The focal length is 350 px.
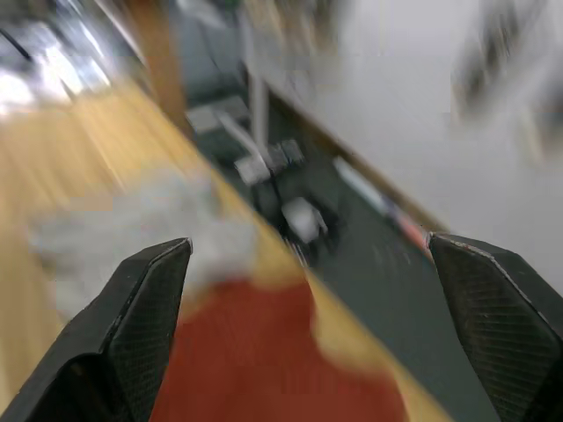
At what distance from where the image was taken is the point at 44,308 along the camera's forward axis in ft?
0.947

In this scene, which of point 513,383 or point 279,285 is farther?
point 279,285

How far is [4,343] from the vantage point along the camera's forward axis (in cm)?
27.0

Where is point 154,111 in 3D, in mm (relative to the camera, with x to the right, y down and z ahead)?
(-190, -145, 510)

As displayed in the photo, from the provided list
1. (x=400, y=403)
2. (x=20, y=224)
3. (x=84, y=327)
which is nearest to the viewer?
(x=84, y=327)

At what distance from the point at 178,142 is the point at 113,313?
1.372ft

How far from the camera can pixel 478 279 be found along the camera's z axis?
0.080m

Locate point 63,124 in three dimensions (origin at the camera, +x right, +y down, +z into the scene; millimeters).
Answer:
(-312, -120, 486)

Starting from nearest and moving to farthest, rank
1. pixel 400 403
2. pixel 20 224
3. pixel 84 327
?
pixel 84 327 < pixel 400 403 < pixel 20 224

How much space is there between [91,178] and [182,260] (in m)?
0.369

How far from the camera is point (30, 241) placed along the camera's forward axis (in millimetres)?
338

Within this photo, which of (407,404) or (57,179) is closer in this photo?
(407,404)

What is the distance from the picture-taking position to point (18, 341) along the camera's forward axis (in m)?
0.270

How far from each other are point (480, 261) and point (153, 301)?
2.98 inches

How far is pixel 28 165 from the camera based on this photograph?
423mm

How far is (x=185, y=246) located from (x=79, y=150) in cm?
42.4

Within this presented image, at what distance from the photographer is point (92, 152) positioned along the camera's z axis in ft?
1.450

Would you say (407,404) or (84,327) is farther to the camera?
(407,404)

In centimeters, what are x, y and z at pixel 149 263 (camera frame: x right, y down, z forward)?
(-3.1, 1.3, 8.0)

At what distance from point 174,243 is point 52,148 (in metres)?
0.449

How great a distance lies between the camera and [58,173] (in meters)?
0.413

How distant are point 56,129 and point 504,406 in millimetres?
566

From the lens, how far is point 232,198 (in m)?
0.371
